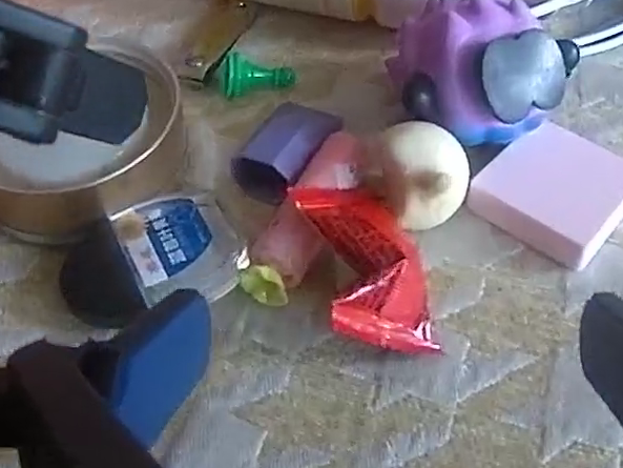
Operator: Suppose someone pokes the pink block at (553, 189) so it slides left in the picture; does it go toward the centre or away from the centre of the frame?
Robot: Toward the centre.
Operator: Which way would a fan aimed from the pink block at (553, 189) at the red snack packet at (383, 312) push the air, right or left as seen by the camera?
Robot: Left.
